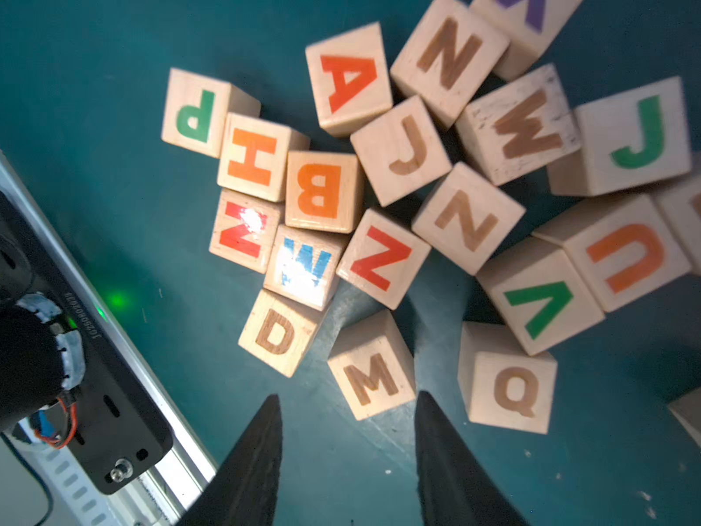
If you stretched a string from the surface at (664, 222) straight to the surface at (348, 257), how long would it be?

11.1 centimeters

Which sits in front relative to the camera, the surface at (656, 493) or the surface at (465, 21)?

the surface at (465, 21)

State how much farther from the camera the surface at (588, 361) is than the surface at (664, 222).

3.8 centimeters

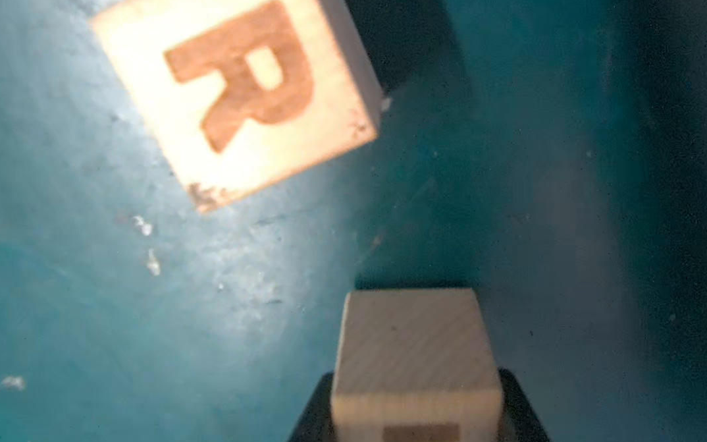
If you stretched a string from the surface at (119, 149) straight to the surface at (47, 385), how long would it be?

6.3 centimeters

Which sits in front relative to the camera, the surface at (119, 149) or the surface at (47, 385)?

the surface at (119, 149)

